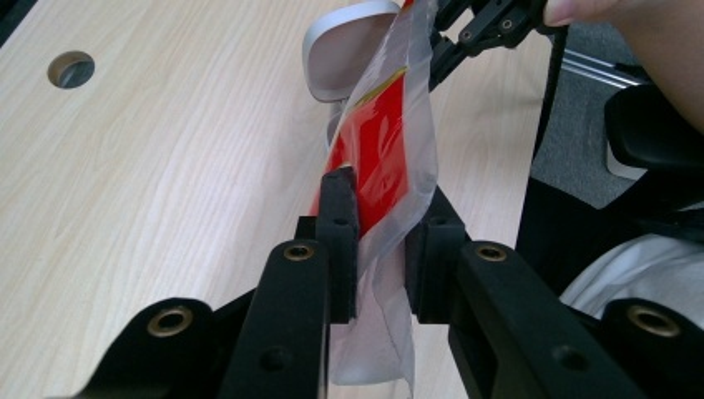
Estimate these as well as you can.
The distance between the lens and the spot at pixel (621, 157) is 13.8 in.
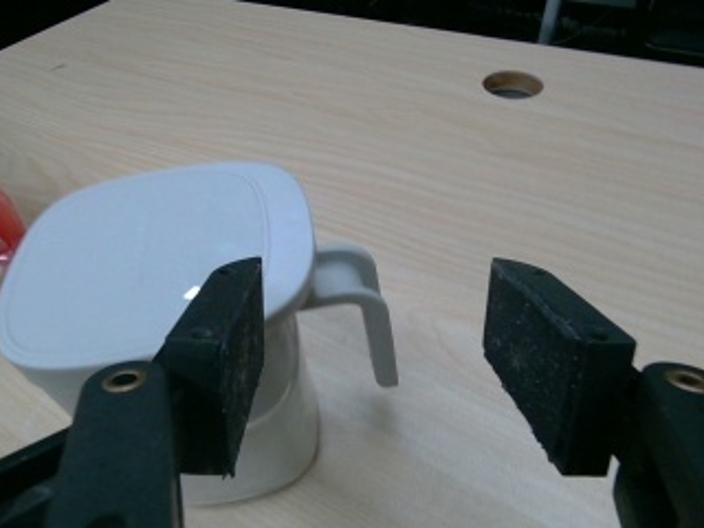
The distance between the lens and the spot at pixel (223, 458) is 2.8 in.
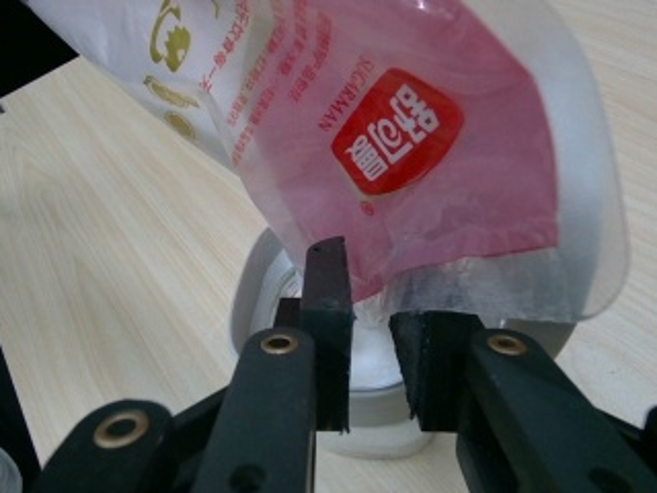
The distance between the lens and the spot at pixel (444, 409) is 3.2 in.
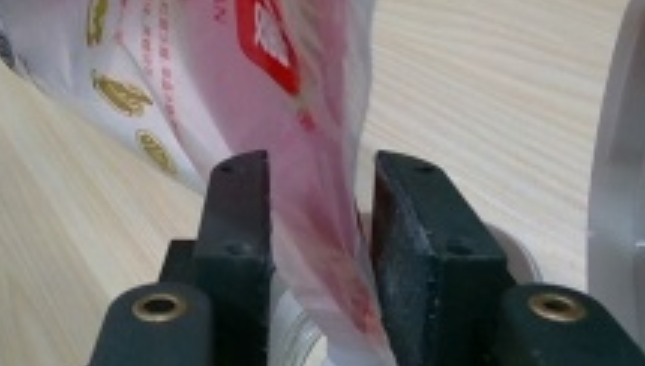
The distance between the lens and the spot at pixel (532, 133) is 12.8 in.
